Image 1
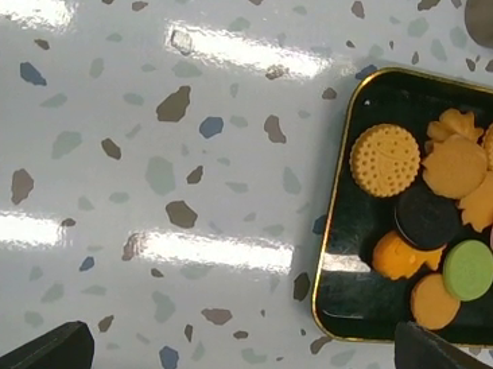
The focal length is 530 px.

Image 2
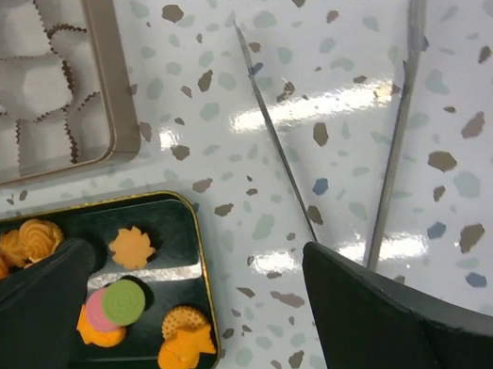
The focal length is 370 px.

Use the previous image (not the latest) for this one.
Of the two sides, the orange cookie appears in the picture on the right.
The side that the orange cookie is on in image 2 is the left.
